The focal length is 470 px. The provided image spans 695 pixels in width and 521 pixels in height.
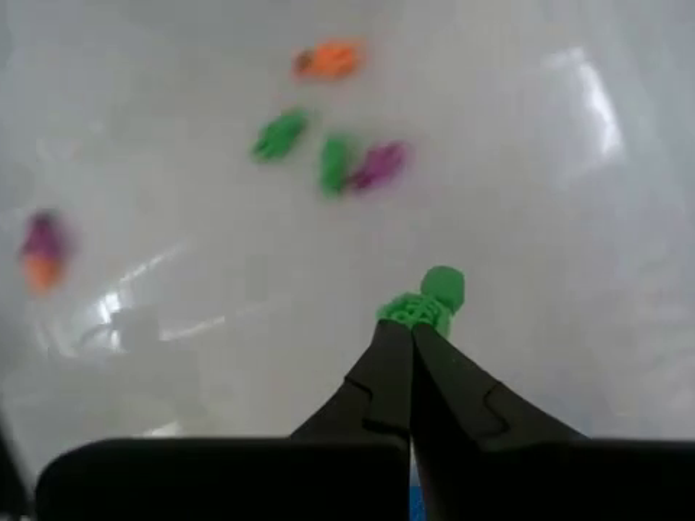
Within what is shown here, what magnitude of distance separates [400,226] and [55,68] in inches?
10.03

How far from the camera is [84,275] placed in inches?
12.89

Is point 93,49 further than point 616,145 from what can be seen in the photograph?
Yes

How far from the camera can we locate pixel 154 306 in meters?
0.308

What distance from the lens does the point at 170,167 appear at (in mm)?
295

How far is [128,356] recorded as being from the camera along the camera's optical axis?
1.046ft

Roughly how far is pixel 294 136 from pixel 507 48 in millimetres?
117

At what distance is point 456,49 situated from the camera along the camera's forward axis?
0.756 feet

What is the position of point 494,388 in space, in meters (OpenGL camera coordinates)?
(0.023, -0.020, -0.072)

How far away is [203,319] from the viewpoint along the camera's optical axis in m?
0.296

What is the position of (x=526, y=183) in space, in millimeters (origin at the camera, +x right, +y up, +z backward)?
(86, 37, -224)

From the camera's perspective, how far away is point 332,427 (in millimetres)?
61

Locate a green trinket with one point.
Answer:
(426,303)

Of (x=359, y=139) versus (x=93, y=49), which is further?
(x=93, y=49)

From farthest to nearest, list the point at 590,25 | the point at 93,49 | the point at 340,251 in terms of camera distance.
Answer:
the point at 93,49, the point at 340,251, the point at 590,25

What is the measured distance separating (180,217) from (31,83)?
0.147m

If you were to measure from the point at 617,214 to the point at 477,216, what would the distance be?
0.209ft

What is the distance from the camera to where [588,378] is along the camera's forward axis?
0.220 metres
